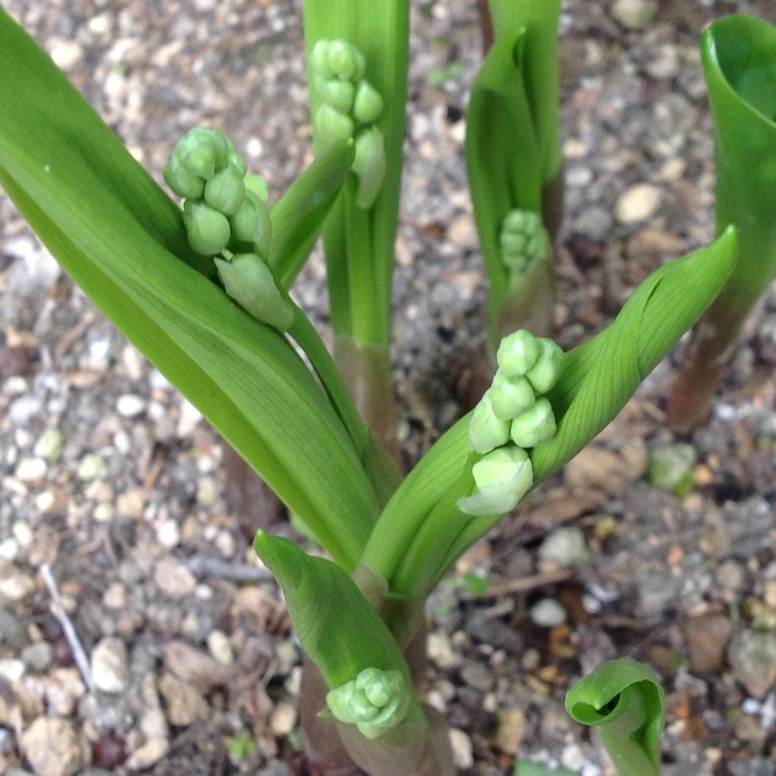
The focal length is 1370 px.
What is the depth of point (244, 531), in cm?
34.8
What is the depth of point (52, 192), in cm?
18.5
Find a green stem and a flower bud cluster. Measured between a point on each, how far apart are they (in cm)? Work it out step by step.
Green stem: pixel (329, 376), depth: about 24.2 cm
Flower bud cluster: pixel (228, 220), depth: about 20.6 cm
Offset in the image plane: about 2.7 cm
Depth offset = 24.2 - 20.6 = 3.6 cm
Distance = sqrt(offset in the image plane^2 + depth offset^2) = sqrt(2.7^2 + 3.6^2) = 4.5 cm
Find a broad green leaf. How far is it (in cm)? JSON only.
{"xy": [571, 406], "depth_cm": 20.4}
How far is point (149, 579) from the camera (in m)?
0.341
